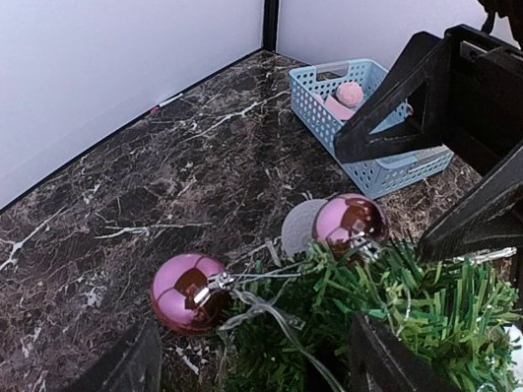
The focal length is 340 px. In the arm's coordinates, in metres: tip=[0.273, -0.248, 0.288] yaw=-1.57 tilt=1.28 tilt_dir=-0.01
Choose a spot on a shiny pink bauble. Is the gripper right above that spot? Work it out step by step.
Shiny pink bauble: at (182, 276)
Going straight down, the gripper lands at: (252, 367)
Error right in the image ≈ -0.036 m
Error up in the image ≈ 0.053 m
Image right, in the arm's axes = (cos(yaw), sin(yaw)) = (cos(-1.57), sin(-1.57)) = (0.001, -1.000)
Image up, in the arm's axes = (-sin(yaw), cos(yaw)) = (1.000, 0.001)
Move = error right × image right + error up × image up = -0.036 × (0.001, -1.000) + 0.053 × (1.000, 0.001) = (0.053, 0.036) m
New position = tip + move = (0.273, -0.248) + (0.053, 0.036) = (0.326, -0.212) m
Distance to move = √(0.053² + 0.036²) = 0.064 m
Lined up (within 0.02 m)? 0.064 ≥ 0.02, so no
